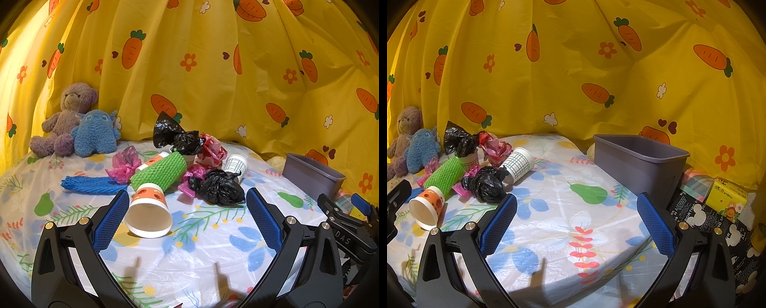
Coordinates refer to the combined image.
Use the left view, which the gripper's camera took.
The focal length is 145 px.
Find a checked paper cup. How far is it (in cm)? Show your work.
Position in the image: (235, 164)
Endpoints: (225, 160), (245, 173)
Size in the image = √((245 − 225)² + (173 − 160)²) = 24 px
Actual size ≈ 6.0 cm
Depth = focal length × actual size ÷ size in the image = 145 × 6.0 ÷ 24 = 36.2 cm
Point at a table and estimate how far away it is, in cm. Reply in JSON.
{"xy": [208, 255], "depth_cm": 16.9}
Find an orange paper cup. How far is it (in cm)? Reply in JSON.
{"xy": [148, 214], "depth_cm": 18.7}
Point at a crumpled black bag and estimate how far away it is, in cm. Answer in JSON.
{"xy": [219, 186], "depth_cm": 27.6}
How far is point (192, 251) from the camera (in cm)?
17.6
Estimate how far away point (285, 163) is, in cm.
42.2
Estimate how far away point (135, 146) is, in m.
0.529
